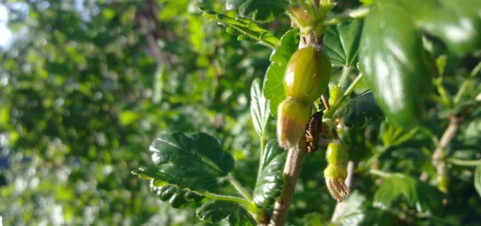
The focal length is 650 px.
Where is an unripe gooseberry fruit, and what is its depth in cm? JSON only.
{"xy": [306, 74], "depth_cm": 9.5}
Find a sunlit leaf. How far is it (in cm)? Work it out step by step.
Pixel: (270, 175)
Endpoints: (263, 207), (276, 140)
Apparent size = √((276 − 263)² + (207 − 140)²) = 68 px
Real size ≈ 1.2 cm
Depth = focal length × real size ÷ apparent size = 650 × 1.2 ÷ 68 = 11.5 cm
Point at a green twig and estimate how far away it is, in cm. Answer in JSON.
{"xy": [347, 16], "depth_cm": 9.3}
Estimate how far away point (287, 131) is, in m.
0.10
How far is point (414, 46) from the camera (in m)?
0.08
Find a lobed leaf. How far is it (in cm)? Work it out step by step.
Pixel: (279, 69)
Endpoints: (270, 112), (291, 30)
Apparent size = √((291 − 270)² + (112 − 30)²) = 85 px
Real size ≈ 1.4 cm
Depth = focal length × real size ÷ apparent size = 650 × 1.4 ÷ 85 = 10.7 cm
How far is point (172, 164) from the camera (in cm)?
13.3
